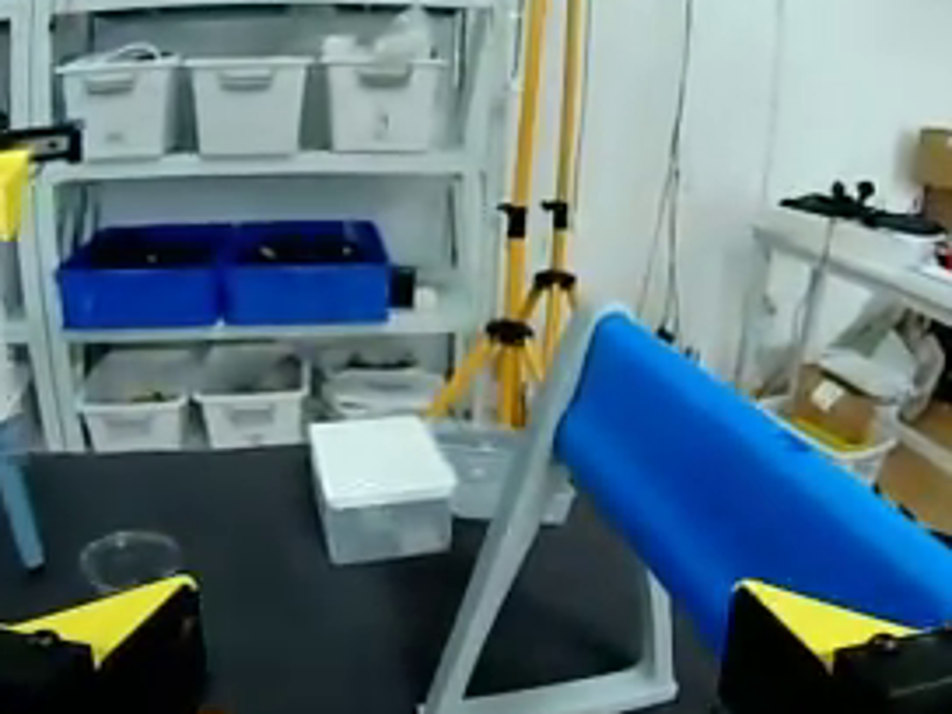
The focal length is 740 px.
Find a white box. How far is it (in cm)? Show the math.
Position in the image: (379, 477)
Edges: (317, 496), (457, 482)
Size in the image = √((457 - 317)² + (496 - 482)²) = 141 px
Real size ≈ 10.9 cm
Distance = focal length · real size / size in the image = 740 · 10.9 / 141 = 57.2 cm
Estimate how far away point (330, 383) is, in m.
2.067
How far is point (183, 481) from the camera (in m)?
0.666
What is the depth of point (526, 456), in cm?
34.3
